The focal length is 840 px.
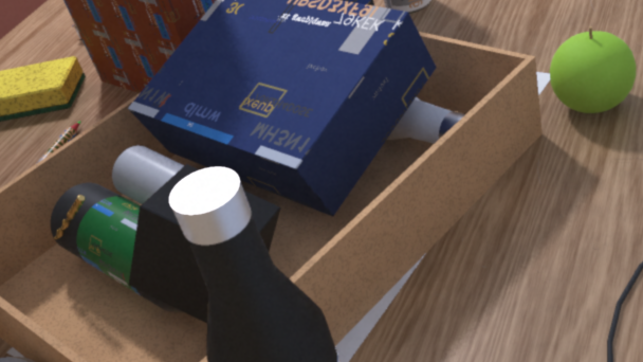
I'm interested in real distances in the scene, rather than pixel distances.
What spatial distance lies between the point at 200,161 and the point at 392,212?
0.726ft

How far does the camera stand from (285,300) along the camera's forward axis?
0.379 metres

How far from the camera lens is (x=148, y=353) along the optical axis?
0.609 metres

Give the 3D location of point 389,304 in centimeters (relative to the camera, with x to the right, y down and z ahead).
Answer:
(4.8, 8.7, 59.3)

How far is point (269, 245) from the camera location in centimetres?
56.7

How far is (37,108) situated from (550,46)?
0.550m

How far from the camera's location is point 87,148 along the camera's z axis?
2.417 feet

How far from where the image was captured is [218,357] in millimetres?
386

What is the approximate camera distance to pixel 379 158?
0.727 metres

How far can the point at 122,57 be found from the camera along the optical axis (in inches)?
35.54

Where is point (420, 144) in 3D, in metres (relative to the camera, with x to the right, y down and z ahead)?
(0.086, -0.032, 0.728)

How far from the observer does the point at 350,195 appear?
0.696 m

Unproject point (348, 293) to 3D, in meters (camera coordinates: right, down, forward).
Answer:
(0.018, 0.076, 0.568)

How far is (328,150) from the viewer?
61.2 cm
